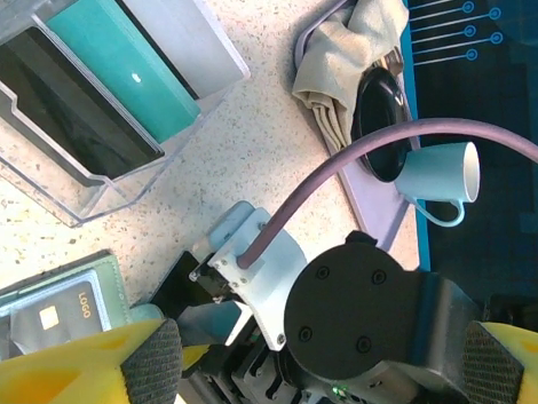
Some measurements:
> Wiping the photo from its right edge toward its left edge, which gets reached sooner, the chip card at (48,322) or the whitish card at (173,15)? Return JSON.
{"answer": "the whitish card"}
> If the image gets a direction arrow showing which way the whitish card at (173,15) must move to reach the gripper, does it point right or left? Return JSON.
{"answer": "right"}
